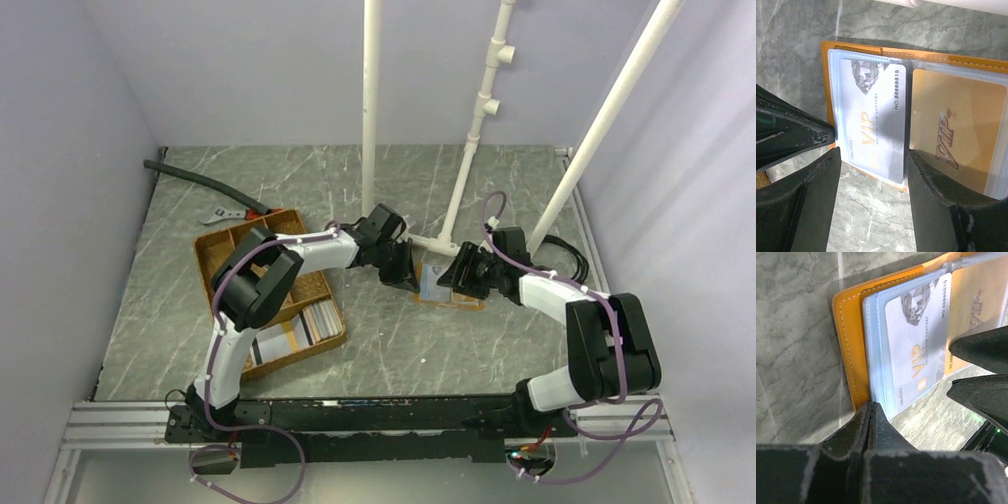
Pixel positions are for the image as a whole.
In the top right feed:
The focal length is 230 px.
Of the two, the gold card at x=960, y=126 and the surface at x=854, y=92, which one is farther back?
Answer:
surface at x=854, y=92
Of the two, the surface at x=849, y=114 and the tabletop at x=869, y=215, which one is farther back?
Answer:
tabletop at x=869, y=215
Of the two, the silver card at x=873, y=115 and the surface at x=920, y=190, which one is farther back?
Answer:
silver card at x=873, y=115
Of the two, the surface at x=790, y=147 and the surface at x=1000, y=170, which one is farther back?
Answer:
surface at x=790, y=147
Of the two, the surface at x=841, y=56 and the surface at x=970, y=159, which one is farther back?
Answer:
surface at x=841, y=56
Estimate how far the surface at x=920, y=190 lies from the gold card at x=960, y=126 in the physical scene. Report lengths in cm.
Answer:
4.7
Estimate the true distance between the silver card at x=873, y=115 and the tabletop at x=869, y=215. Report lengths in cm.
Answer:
10.8
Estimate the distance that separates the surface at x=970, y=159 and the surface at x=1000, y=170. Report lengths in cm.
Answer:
1.6
